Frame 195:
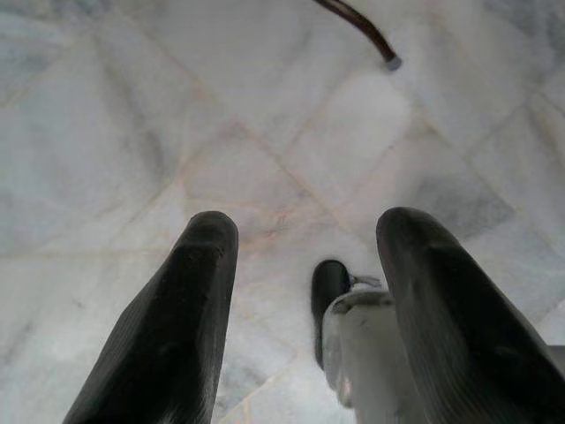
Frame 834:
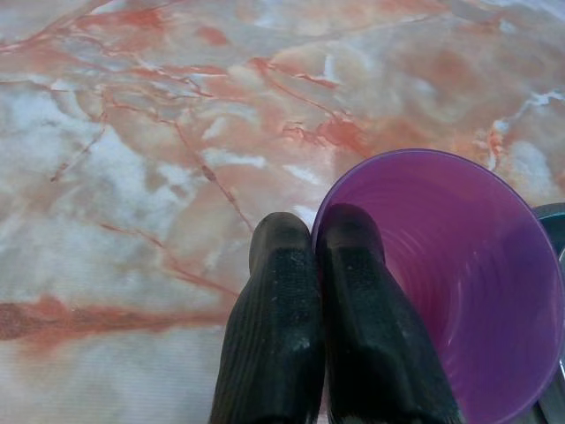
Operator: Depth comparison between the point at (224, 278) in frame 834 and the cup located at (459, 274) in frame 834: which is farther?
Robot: The point at (224, 278) in frame 834
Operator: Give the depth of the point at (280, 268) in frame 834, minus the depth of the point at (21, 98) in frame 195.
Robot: -571 mm
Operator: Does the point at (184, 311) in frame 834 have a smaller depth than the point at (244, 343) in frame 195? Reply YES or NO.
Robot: YES
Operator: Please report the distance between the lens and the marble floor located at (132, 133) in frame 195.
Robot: Approximately 644 mm
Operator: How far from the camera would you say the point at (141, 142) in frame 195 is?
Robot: Approximately 646 mm
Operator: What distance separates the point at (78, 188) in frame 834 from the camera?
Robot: Approximately 195 mm
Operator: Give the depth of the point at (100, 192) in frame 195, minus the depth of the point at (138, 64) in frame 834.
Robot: 386 mm
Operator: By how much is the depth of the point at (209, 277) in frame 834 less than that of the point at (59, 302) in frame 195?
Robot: 448 mm
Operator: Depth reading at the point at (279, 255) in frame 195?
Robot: Approximately 640 mm
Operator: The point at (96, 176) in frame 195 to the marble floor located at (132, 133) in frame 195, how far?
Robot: Approximately 101 mm
